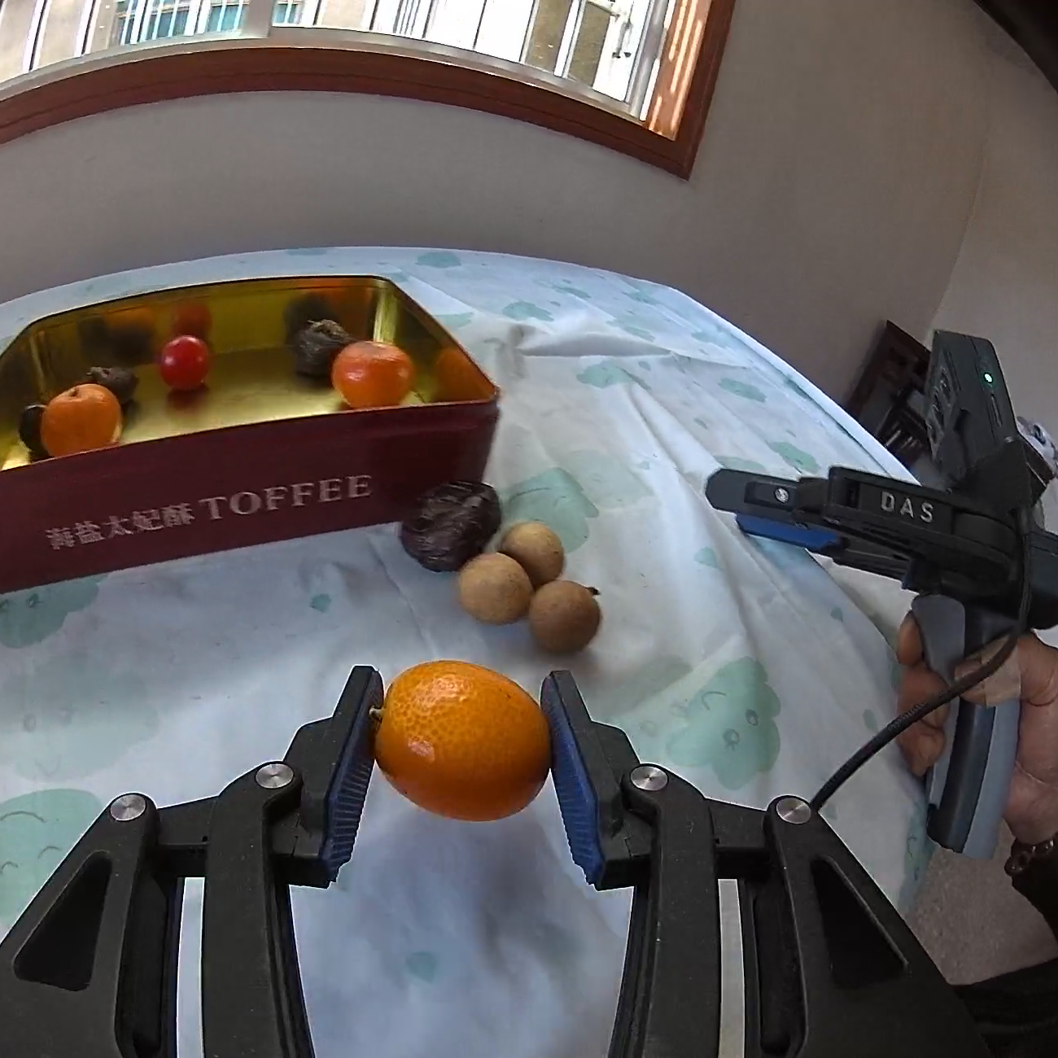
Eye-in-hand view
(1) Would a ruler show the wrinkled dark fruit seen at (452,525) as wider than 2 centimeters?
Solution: Yes.
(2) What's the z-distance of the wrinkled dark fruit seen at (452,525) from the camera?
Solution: 16.6 centimeters.
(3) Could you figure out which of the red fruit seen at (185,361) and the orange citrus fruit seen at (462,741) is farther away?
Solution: The red fruit.
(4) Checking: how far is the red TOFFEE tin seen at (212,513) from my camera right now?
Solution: 15.7 centimeters.
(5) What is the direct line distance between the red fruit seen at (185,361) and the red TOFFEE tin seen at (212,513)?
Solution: 12.9 centimeters.
